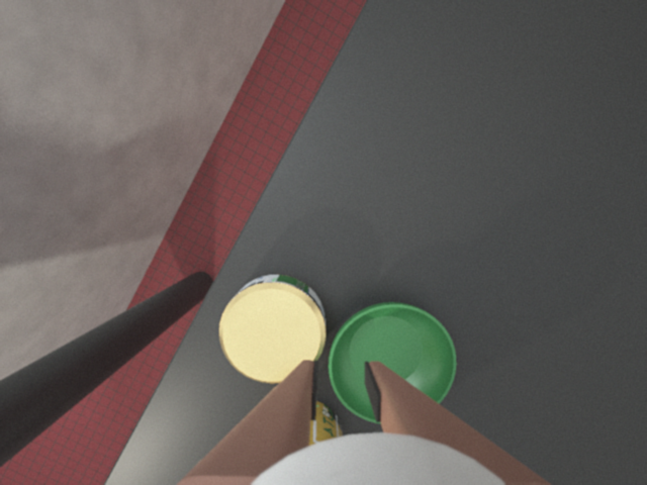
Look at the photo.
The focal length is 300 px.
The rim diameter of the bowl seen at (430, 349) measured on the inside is 10 centimetres.
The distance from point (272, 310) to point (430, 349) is 15 centimetres.
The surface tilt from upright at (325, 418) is 0 degrees.
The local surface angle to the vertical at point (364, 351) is 90 degrees.
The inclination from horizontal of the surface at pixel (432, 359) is 38 degrees.
